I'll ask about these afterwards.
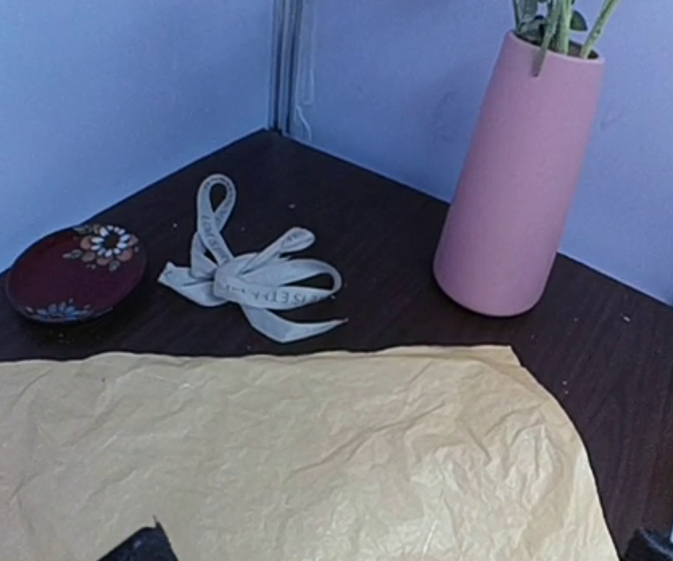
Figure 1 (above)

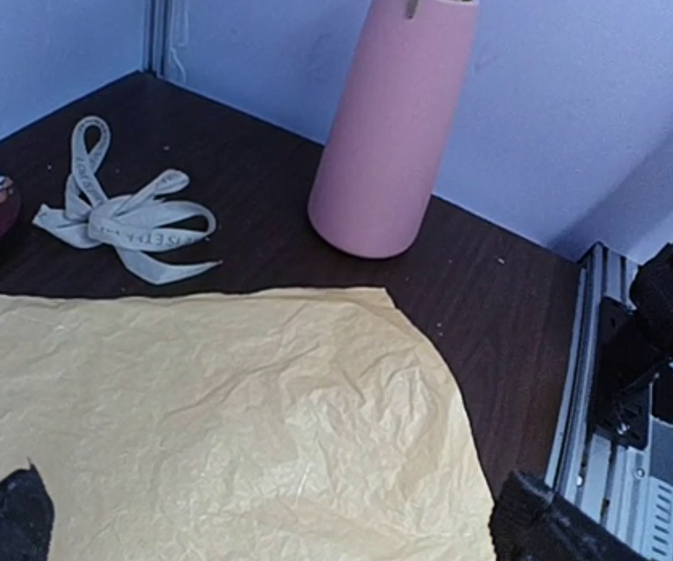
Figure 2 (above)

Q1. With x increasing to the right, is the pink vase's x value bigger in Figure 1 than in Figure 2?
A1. yes

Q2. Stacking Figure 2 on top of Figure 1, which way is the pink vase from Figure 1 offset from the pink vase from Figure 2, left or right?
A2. right

